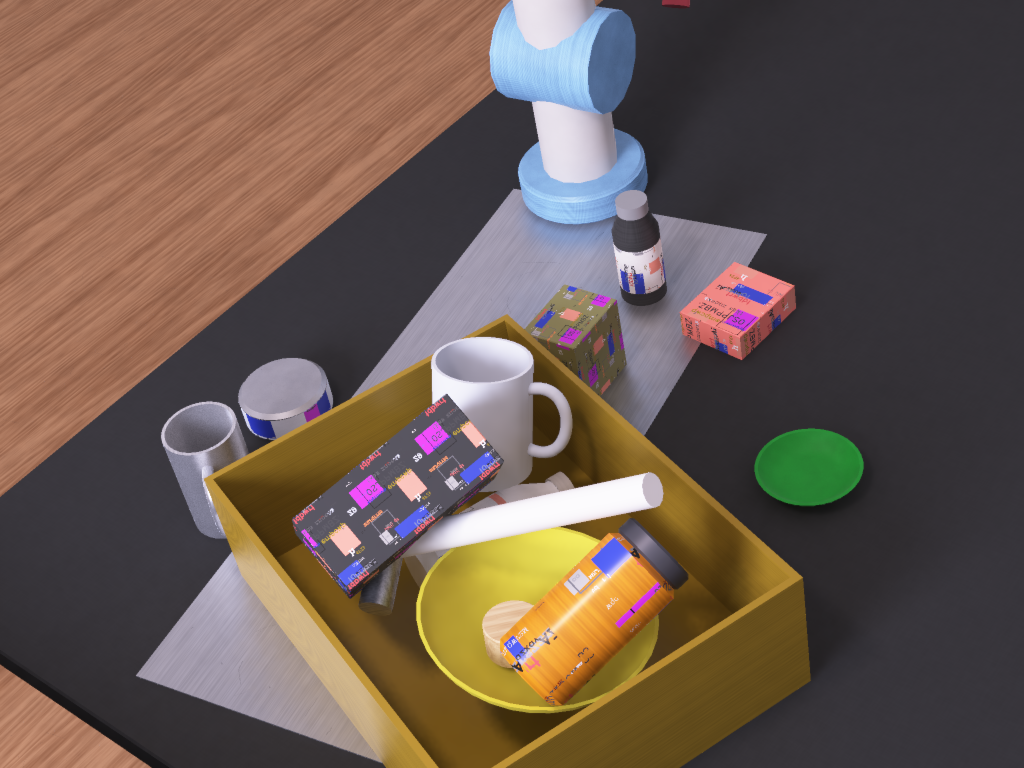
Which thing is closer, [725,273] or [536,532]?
[536,532]

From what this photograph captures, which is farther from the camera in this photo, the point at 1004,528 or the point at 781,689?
the point at 1004,528

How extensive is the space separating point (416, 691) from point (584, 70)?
0.633 meters

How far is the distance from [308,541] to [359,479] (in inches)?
2.35

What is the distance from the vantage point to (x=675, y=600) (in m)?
1.437

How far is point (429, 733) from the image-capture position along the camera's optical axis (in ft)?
4.522

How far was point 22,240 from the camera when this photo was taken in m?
3.438

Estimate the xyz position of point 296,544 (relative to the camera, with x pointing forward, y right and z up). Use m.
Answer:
(1.548, -0.188, -0.140)

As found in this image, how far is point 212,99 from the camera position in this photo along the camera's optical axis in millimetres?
3708

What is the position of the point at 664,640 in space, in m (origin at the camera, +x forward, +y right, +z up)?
(1.409, 0.121, -0.203)

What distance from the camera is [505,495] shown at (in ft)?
4.852

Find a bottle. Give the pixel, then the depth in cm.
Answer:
(638, 250), 167.2 cm

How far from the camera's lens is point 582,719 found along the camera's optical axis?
4.007ft

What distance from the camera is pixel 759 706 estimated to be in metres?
1.339

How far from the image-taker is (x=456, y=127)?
199.9 cm

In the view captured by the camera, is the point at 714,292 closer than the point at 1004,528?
No

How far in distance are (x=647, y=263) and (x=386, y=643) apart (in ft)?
1.515

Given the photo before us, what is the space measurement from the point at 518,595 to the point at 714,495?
0.225 meters
